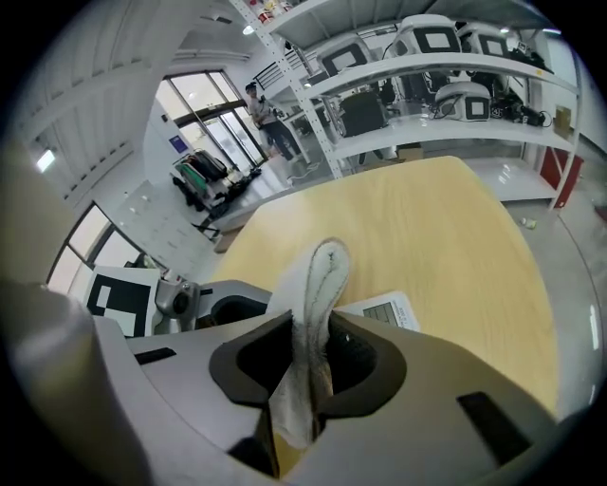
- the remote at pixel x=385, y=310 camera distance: 0.11 m
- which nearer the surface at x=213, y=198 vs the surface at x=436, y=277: the surface at x=436, y=277
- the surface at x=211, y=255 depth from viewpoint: 2.39 m
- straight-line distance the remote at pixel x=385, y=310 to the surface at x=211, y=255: 3.00 m
